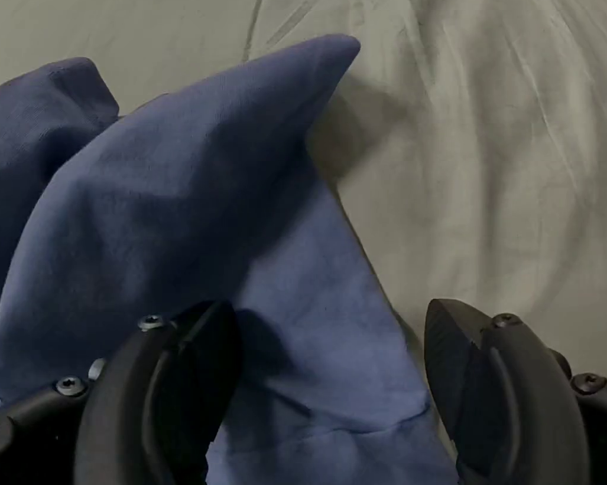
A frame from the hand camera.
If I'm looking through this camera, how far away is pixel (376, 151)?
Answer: 12 cm
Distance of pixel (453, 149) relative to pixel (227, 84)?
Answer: 9 cm
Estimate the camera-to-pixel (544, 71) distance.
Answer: 14 cm
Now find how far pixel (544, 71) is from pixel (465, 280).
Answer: 13 cm
